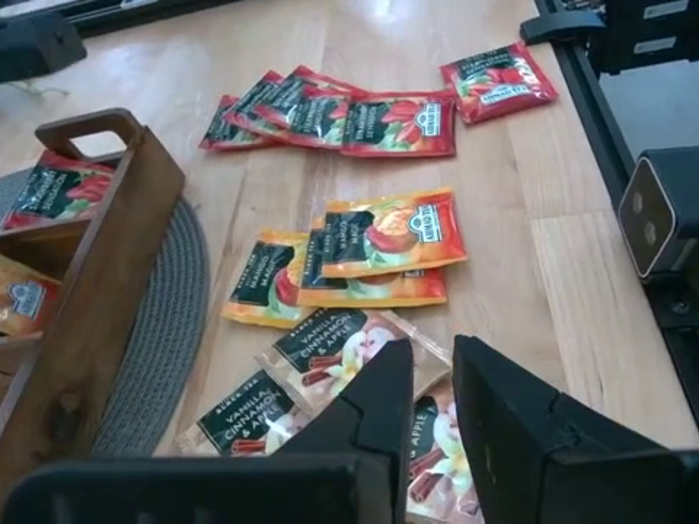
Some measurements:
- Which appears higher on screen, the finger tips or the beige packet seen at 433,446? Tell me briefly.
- The finger tips are higher in the photo.
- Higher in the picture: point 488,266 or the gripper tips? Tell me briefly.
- In the picture, point 488,266 appears higher than the gripper tips.
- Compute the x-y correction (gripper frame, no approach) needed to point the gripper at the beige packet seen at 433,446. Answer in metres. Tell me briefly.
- It's 0.009 metres to the right and 0.074 metres down.
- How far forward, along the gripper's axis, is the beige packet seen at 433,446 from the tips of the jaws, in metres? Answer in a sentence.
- The forward offset of the beige packet seen at 433,446 from the gripper's fingertips along the approach axis is 0.053 metres.
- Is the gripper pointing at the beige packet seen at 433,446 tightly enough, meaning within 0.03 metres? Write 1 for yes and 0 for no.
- 0
